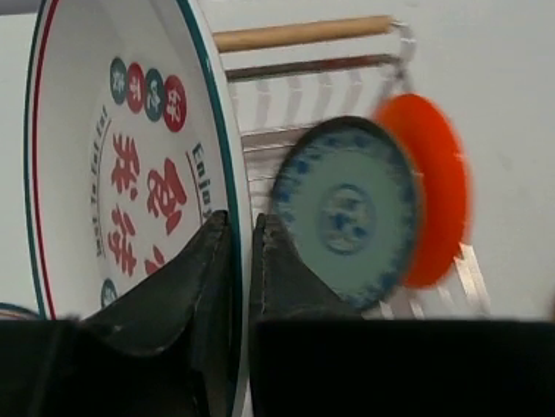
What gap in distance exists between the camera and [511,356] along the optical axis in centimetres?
3.3

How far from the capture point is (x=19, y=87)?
1.828ft

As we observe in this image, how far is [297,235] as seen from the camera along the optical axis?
17.99 inches

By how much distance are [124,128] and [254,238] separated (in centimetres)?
11.2

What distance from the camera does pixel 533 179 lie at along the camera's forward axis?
585mm

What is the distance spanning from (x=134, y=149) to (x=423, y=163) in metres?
0.240

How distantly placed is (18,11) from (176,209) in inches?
20.42

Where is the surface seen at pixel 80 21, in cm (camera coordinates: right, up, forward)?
(-7.5, 7.1, 21.3)

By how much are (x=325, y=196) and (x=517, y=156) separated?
0.260 meters

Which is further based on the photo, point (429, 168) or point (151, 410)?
point (429, 168)

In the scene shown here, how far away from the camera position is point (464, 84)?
619mm

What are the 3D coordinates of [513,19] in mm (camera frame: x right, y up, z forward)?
(277, 221, 661)

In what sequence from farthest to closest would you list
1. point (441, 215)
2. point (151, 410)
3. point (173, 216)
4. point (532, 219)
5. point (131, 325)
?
point (532, 219), point (441, 215), point (173, 216), point (131, 325), point (151, 410)

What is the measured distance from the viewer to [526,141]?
0.601m

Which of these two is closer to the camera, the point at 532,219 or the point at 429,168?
the point at 429,168

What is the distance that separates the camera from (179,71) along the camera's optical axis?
0.578 feet

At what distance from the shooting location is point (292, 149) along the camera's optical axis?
46.6 cm

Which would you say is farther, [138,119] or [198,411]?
[138,119]

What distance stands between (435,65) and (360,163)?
0.259 m

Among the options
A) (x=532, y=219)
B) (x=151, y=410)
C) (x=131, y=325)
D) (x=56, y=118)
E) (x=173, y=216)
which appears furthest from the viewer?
(x=532, y=219)

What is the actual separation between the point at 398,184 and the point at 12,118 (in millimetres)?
376

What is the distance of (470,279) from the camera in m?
0.527

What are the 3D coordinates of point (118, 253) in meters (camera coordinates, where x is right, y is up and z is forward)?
(-0.064, -0.018, 0.233)
